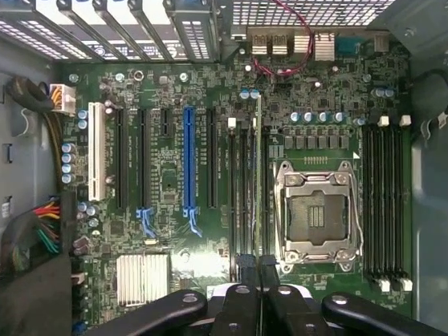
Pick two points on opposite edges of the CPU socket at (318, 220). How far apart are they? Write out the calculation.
Physical size ≈ 8.2 cm
Edges: (317, 171), (319, 261)
Apparent size = √((319 - 317)² + (261 - 171)²) = 90 px
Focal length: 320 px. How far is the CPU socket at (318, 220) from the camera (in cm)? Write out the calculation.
Distance from the camera = focal length · physical size / apparent size = 320 · 8.2 / 90 = 29.2 cm
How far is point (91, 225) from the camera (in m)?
0.283
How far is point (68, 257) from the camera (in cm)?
25.9
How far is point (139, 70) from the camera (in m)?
0.289
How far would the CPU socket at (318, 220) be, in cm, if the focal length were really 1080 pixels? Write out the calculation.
Distance from the camera = focal length · physical size / apparent size = 1080 · 8.2 / 90 = 98.4 cm
